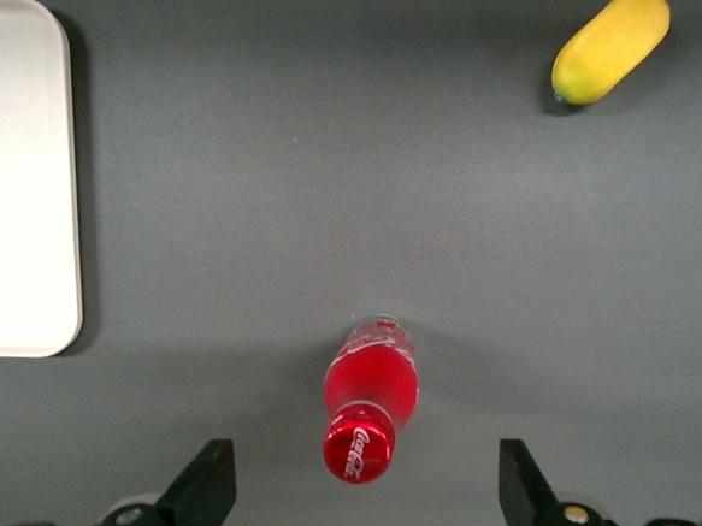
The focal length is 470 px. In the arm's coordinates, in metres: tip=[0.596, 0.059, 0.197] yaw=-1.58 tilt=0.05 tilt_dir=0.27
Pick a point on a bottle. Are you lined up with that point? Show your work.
Bottle: pixel (366, 399)
Going straight down, the gripper lands at: (366, 427)
Offset right in the picture ≈ -0.001 m
Offset up in the picture ≈ 0.004 m
Picture right, in the arm's axes = (cos(yaw), sin(yaw)) = (cos(-1.58), sin(-1.58)) = (-0.009, -1.000)
Picture up, in the arm's axes = (-sin(yaw), cos(yaw)) = (1.000, -0.009)
Move = offset right × picture right + offset up × picture up = -0.001 × (-0.009, -1.000) + 0.004 × (1.000, -0.009) = (0.004, 0.001) m
New position = tip + move = (0.596, 0.059) + (0.004, 0.001) = (0.600, 0.060) m
Length of the move = √(0.004² + 0.001²) = 0.004 m
Lined up (within 0.02 m)? 0.004 < 0.02, so yes
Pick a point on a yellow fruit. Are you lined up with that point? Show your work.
Yellow fruit: pixel (611, 49)
Going straight down, the gripper lands at: (366, 427)
Offset right in the picture ≈ 0.150 m
Offset up in the picture ≈ 0.192 m
Picture right, in the arm's axes = (cos(yaw), sin(yaw)) = (cos(-1.58), sin(-1.58)) = (-0.009, -1.000)
Picture up, in the arm's axes = (-sin(yaw), cos(yaw)) = (1.000, -0.009)
Move = offset right × picture right + offset up × picture up = 0.150 × (-0.009, -1.000) + 0.192 × (1.000, -0.009) = (0.191, -0.152) m
New position = tip + move = (0.596, 0.059) + (0.191, -0.152) = (0.787, -0.093) m
Length of the move = √(0.191² + (-0.152)²) = 0.244 m
Lined up (within 0.02 m)? 0.244 ≥ 0.02, so no
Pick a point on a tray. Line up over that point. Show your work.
Tray: pixel (37, 181)
Going straight down, the gripper lands at: (366, 427)
Offset right in the picture ≈ -0.262 m
Offset up in the picture ≈ 0.126 m
Picture right, in the arm's axes = (cos(yaw), sin(yaw)) = (cos(-1.58), sin(-1.58)) = (-0.009, -1.000)
Picture up, in the arm's axes = (-sin(yaw), cos(yaw)) = (1.000, -0.009)
Move = offset right × picture right + offset up × picture up = -0.262 × (-0.009, -1.000) + 0.126 × (1.000, -0.009) = (0.128, 0.261) m
New position = tip + move = (0.596, 0.059) + (0.128, 0.261) = (0.724, 0.320) m
Length of the move = √(0.128² + 0.261²) = 0.291 m
Already lined up (within 0.02 m)? 0.291 ≥ 0.02, so no
